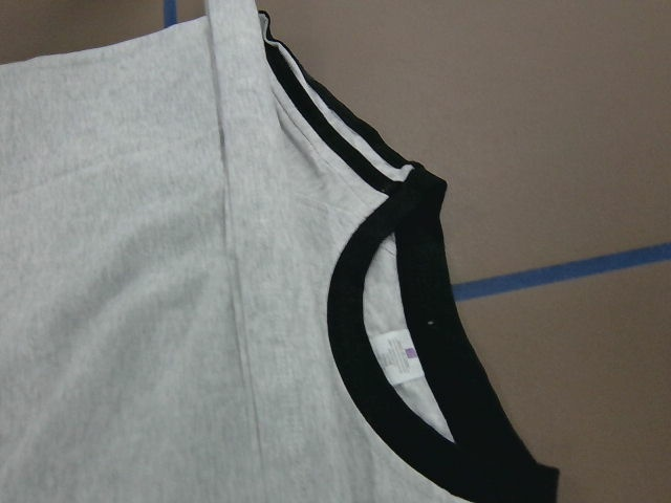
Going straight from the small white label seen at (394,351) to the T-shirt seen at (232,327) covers 8.6cm.
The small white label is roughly 1.9cm across.
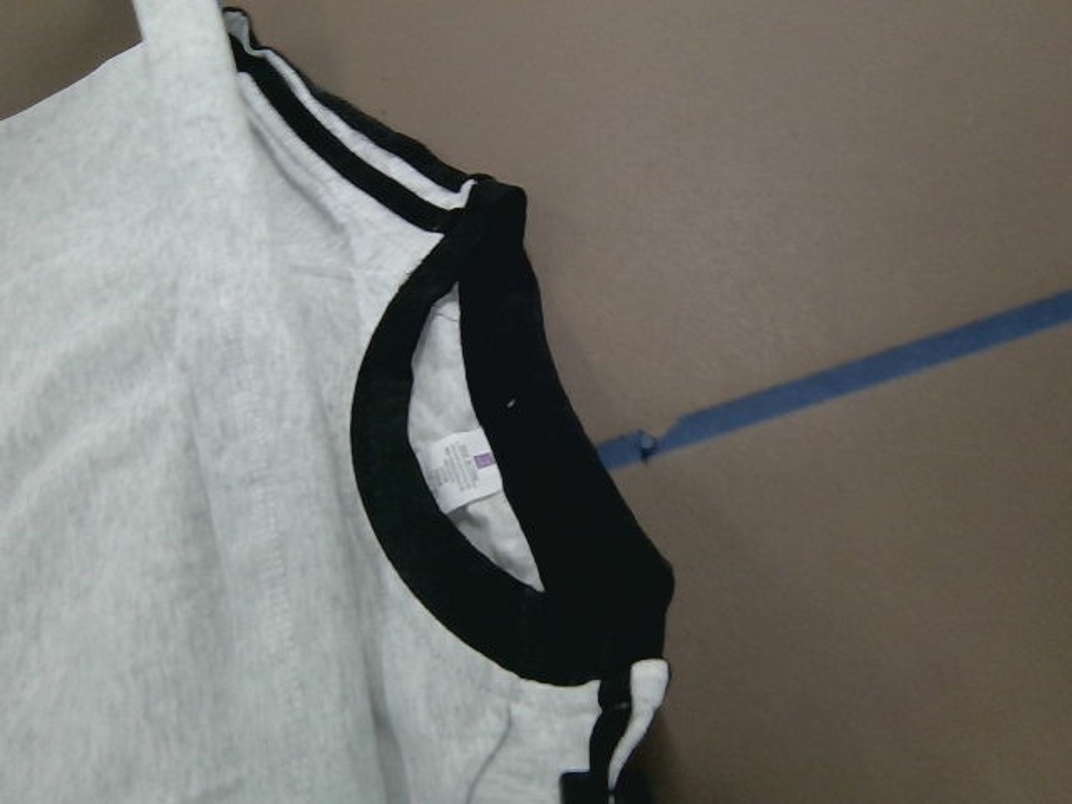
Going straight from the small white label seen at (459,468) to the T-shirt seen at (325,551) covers 4.4cm.
